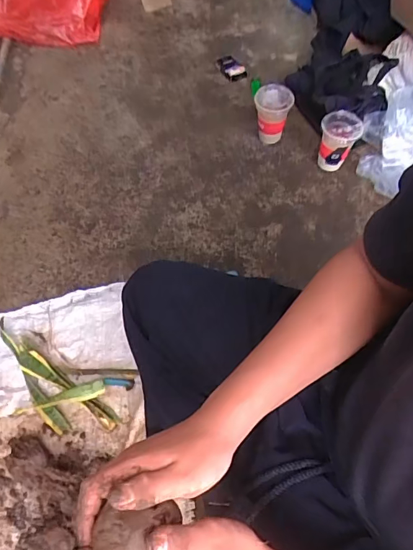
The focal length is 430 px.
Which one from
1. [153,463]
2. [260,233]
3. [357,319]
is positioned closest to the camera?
[153,463]

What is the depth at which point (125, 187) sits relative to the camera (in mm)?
1075

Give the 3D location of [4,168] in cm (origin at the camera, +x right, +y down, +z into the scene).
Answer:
(-51.9, -26.9, 112.7)

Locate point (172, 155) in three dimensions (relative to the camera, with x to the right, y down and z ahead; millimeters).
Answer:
(-88, -298, 1122)

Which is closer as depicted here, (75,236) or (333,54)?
(75,236)

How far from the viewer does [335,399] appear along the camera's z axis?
0.488m

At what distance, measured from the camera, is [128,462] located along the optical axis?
0.322m

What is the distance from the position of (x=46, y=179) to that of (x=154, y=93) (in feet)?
1.356

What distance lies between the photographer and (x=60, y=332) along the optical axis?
0.860 meters

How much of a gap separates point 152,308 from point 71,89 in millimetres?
1000

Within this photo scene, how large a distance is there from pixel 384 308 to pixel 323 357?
0.081m

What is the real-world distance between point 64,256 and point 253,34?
43.17 inches

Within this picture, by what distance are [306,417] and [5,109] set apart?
1200mm

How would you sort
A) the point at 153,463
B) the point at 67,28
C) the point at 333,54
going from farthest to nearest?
the point at 67,28
the point at 333,54
the point at 153,463

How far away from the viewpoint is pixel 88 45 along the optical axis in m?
1.399

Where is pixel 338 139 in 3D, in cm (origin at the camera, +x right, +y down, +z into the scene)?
(30.7, -31.1, 103.0)

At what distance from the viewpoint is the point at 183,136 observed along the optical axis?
1164mm

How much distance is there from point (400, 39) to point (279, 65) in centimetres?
37.1

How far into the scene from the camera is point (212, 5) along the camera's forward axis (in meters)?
1.588

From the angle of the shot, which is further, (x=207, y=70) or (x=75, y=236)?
(x=207, y=70)

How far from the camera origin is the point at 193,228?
39.37 inches

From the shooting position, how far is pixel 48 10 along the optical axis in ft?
4.746
